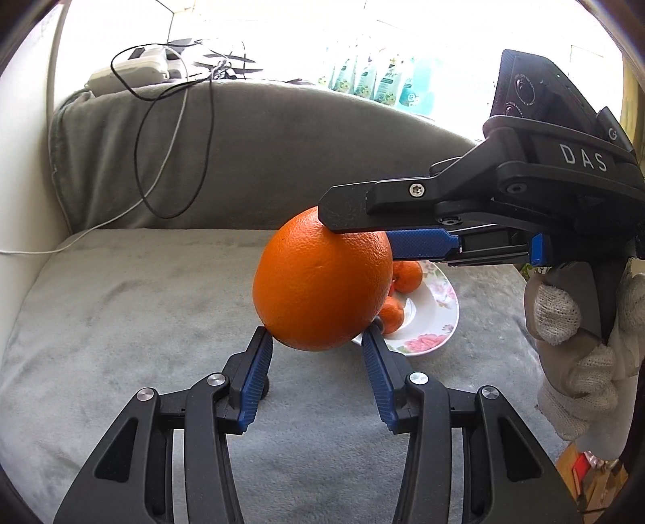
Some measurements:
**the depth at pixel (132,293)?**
Roughly 20.4 centimetres.

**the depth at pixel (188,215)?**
Roughly 30.8 centimetres.

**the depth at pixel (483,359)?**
Roughly 22.6 centimetres.

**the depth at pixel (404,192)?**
Roughly 7.4 centimetres.

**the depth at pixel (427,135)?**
Roughly 30.5 centimetres.

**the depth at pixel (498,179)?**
Roughly 4.8 centimetres.

